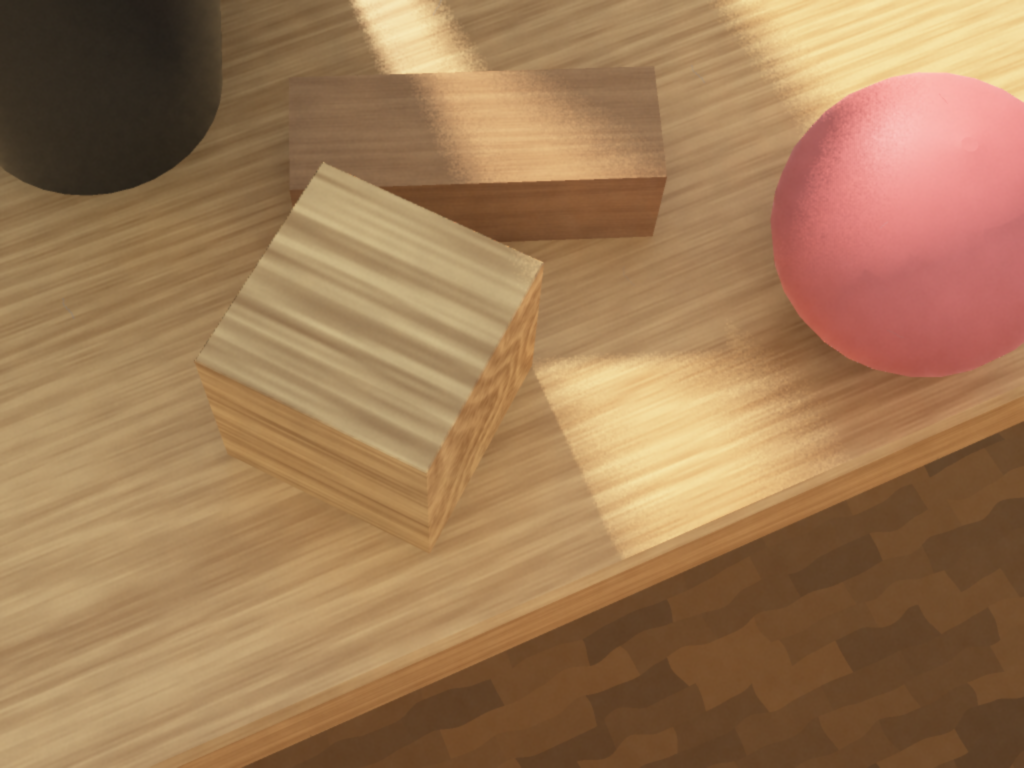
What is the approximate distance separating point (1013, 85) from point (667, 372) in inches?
4.88

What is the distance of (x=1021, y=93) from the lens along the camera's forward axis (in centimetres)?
40.1

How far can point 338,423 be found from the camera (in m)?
0.302

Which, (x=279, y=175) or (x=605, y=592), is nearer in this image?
(x=605, y=592)

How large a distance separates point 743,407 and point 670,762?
2.848 ft

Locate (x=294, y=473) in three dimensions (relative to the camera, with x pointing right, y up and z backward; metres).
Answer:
(-0.047, -0.020, -0.342)

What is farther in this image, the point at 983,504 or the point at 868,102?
the point at 983,504

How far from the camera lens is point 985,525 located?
1268mm

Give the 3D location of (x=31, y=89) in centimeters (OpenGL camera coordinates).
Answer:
(-10.0, 6.2, -32.7)

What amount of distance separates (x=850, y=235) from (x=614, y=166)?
0.061m

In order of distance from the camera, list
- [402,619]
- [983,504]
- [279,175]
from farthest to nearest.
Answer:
[983,504] → [279,175] → [402,619]

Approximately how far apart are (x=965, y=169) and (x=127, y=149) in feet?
0.612

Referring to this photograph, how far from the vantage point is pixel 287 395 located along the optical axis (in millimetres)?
304

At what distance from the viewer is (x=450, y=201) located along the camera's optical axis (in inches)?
14.14

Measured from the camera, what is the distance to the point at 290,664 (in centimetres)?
33.5

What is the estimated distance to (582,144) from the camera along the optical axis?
1.173 feet

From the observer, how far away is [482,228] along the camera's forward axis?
0.372 metres

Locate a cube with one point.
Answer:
[373,354]
